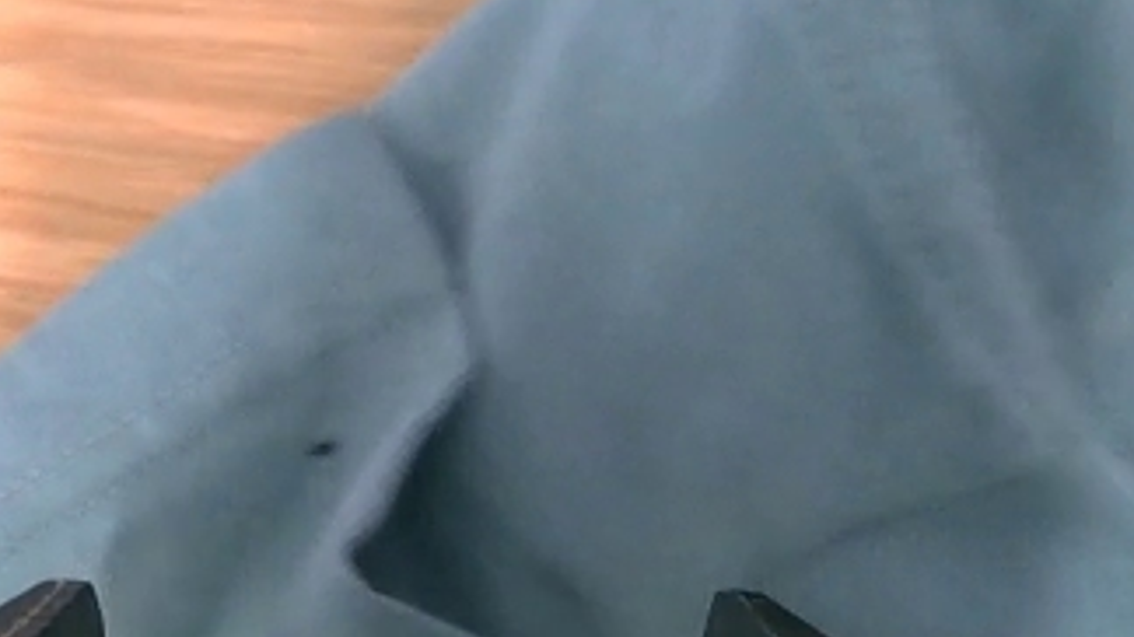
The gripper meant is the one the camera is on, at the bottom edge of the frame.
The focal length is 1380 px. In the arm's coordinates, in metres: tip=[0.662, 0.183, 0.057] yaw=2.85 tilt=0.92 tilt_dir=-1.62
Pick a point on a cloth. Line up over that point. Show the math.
Cloth: pixel (820, 246)
Spot straight below the gripper: (455, 597)
Error right in the picture: about 0.045 m
Error up in the picture: about 0.042 m
Picture right, in the arm's axes = (cos(yaw), sin(yaw)) = (cos(2.85), sin(2.85)) = (-0.958, 0.287)
Picture up, in the arm's axes = (-sin(yaw), cos(yaw)) = (-0.287, -0.958)
Move = error right * picture right + error up * picture up = 0.045 * (-0.958, 0.287) + 0.042 * (-0.287, -0.958) = (-0.055, -0.027) m
Target = tip + move = (0.662, 0.183) + (-0.055, -0.027) = (0.607, 0.156) m
Length of the move = sqrt((-0.055)^2 + (-0.027)^2) = 0.061 m
Lined up to begin with (within 0.02 m)? 0.061 >= 0.02, so no
